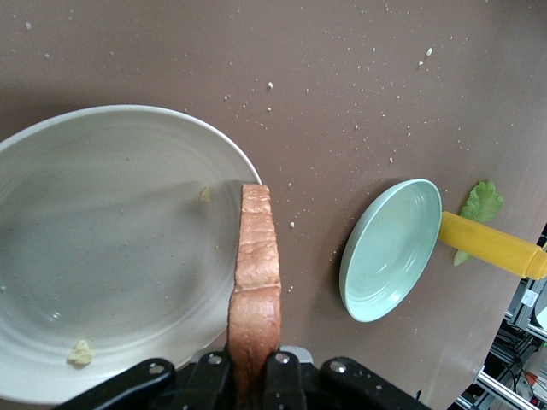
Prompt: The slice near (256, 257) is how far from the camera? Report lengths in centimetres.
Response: around 14.3 centimetres

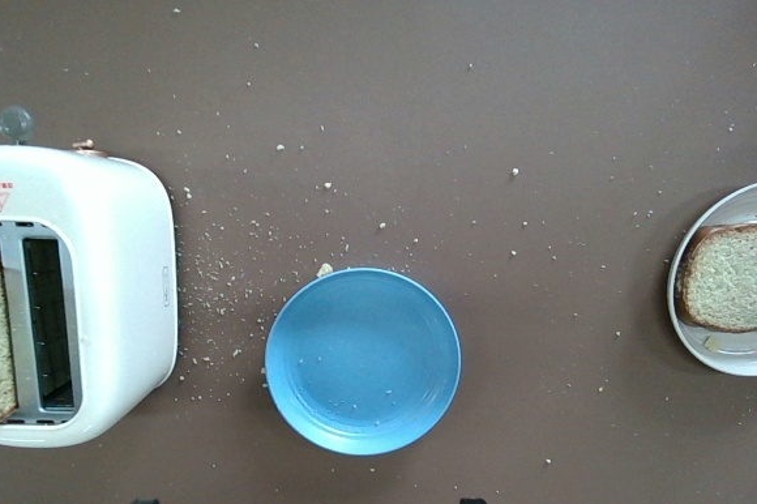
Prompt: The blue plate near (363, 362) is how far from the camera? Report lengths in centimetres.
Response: around 53.1 centimetres

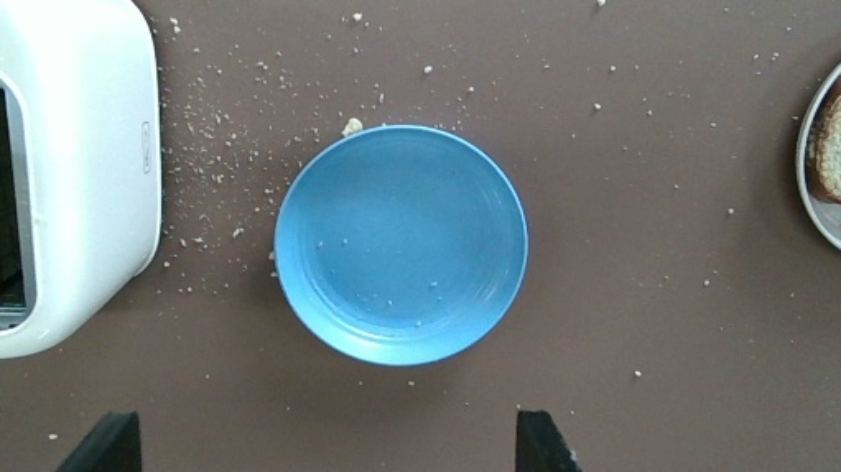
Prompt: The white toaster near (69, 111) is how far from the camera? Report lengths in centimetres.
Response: around 34.9 centimetres

